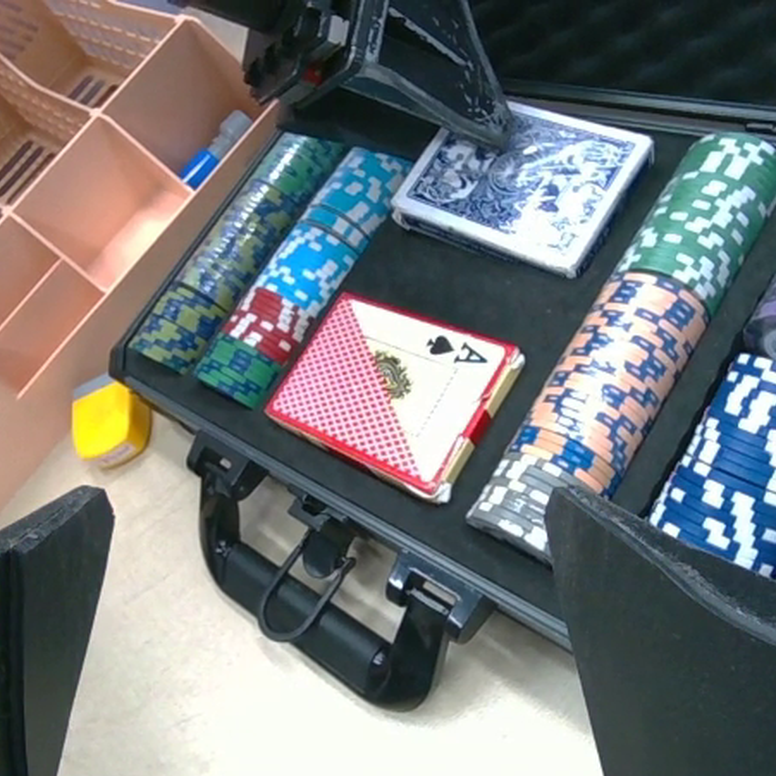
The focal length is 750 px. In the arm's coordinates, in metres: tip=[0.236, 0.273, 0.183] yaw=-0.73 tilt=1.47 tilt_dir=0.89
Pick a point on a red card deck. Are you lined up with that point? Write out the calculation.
Red card deck: pixel (389, 394)
Spot straight below the gripper: (531, 686)
Offset right in the picture: about -0.027 m
Offset up in the picture: about 0.101 m
Picture right, in the arm's axes = (cos(yaw), sin(yaw)) = (cos(-0.73), sin(-0.73)) = (0.745, -0.667)
Picture up, in the arm's axes = (-sin(yaw), cos(yaw)) = (0.667, 0.745)
Move = offset right * picture right + offset up * picture up = -0.027 * (0.745, -0.667) + 0.101 * (0.667, 0.745) = (0.047, 0.093) m
New position = tip + move = (0.236, 0.273) + (0.047, 0.093) = (0.283, 0.366) m
Length of the move = sqrt(0.047^2 + 0.093^2) = 0.104 m
Lined up (within 0.02 m)? 0.104 >= 0.02, so no
